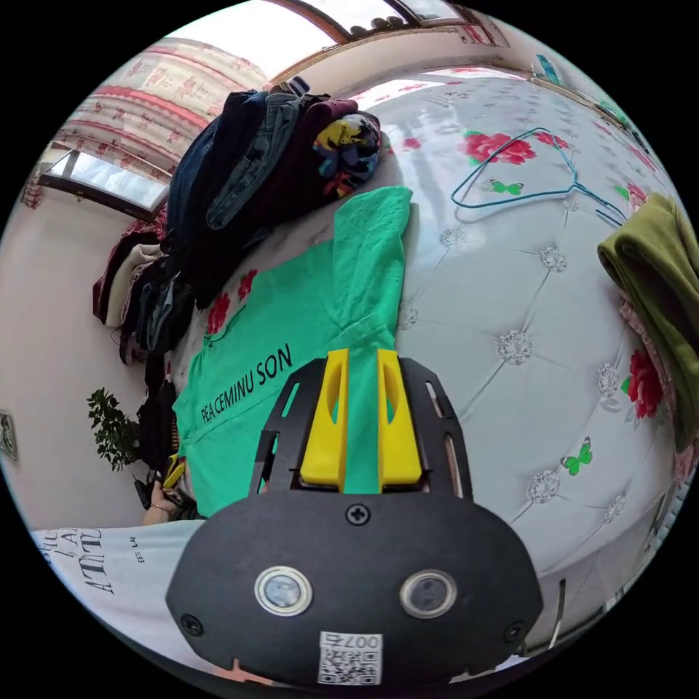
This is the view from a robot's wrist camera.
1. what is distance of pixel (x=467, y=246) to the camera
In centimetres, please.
Around 21.7 cm.
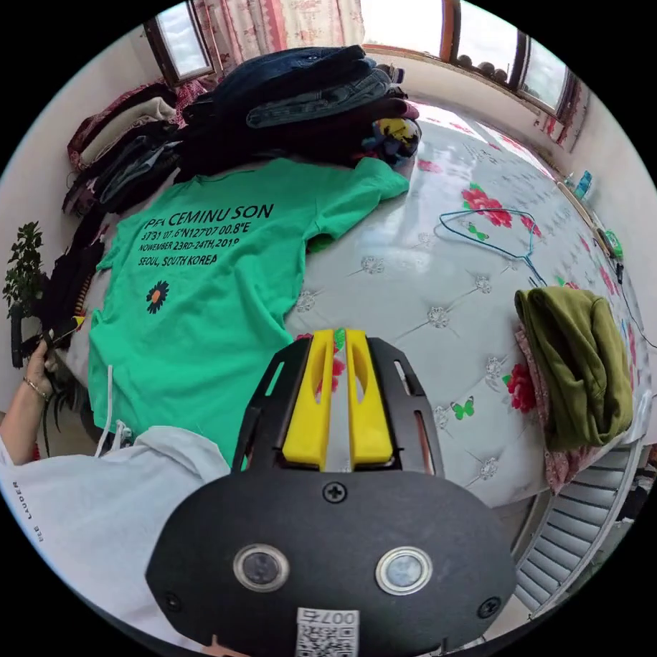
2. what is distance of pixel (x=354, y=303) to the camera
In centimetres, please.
Around 30.1 cm.
